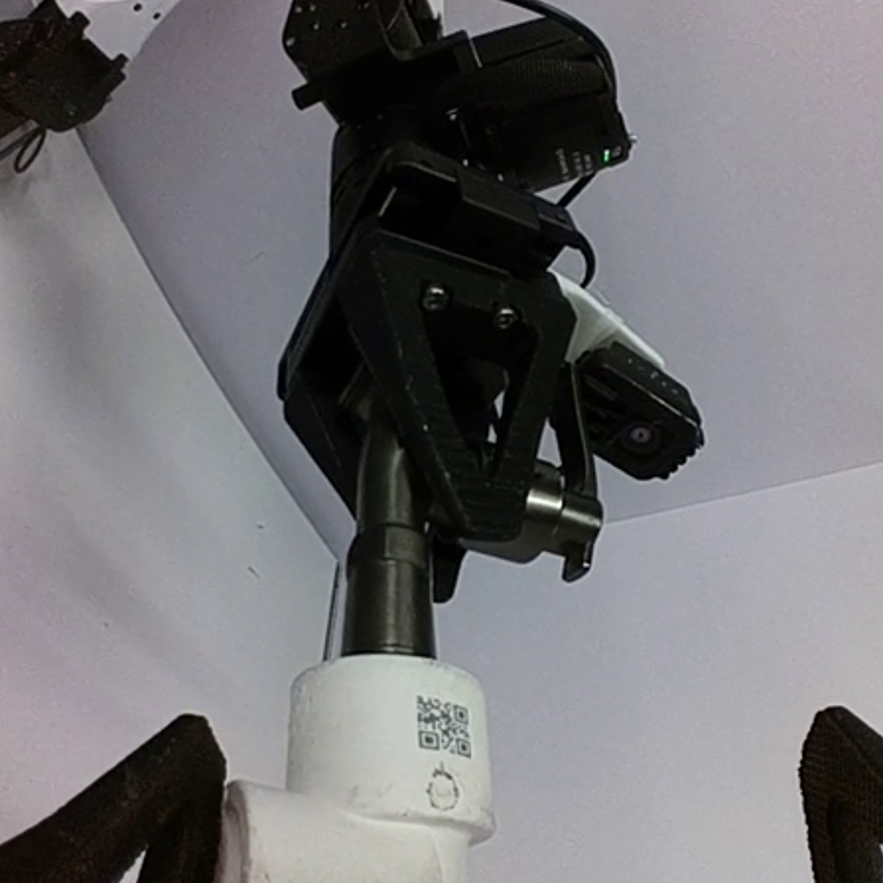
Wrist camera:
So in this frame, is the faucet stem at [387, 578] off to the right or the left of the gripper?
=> Left
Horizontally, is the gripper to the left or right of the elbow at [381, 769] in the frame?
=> Right
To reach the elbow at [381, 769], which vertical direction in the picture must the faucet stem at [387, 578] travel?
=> Down
